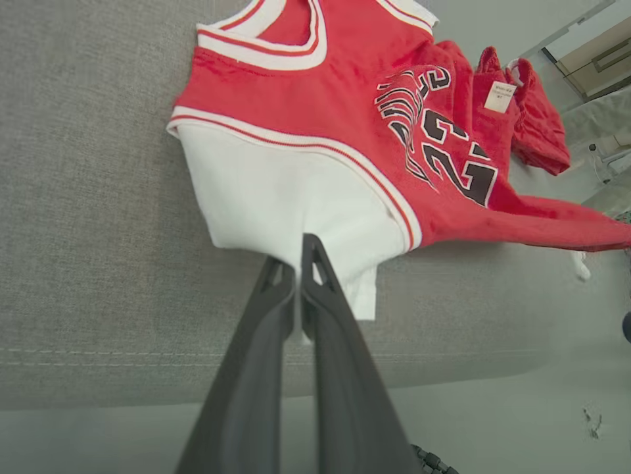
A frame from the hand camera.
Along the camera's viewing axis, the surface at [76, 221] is 6 inches out.
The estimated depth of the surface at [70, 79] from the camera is 6 inches.
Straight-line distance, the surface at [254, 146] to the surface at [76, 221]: 4 inches.
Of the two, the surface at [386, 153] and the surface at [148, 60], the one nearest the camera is the surface at [148, 60].
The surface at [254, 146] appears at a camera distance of 7 inches.
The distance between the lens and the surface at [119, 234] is 6 inches.
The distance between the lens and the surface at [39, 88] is 5 inches.
